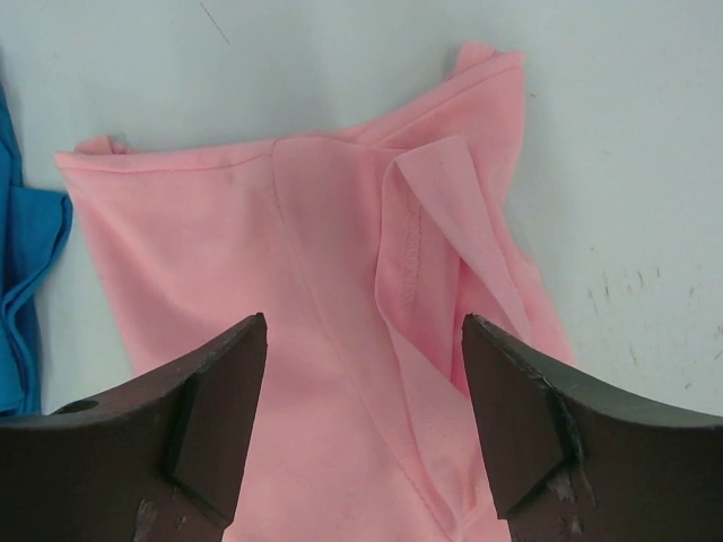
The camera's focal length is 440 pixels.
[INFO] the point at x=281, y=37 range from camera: 209 millimeters
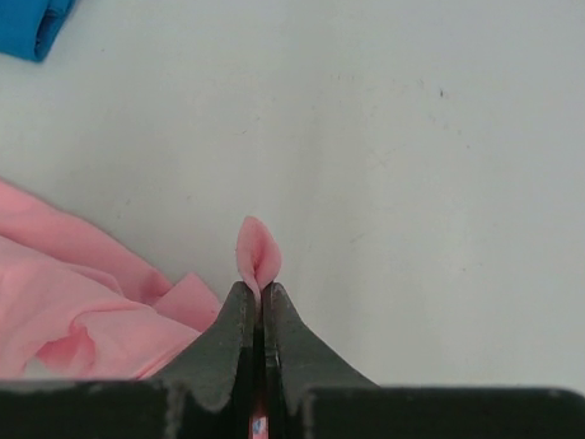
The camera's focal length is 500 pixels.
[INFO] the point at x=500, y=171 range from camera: 502 millimeters
